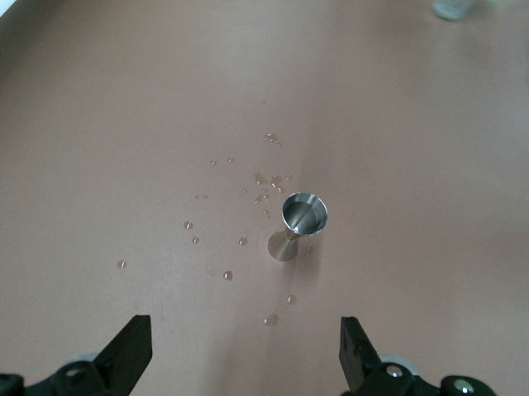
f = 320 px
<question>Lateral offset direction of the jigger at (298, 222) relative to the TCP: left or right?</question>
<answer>Right</answer>
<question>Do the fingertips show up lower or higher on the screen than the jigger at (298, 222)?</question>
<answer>Lower</answer>
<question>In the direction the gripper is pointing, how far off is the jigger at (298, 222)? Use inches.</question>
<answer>~7.2 in</answer>
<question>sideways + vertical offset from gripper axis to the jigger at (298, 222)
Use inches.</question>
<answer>1.7 in right, 0.9 in up</answer>
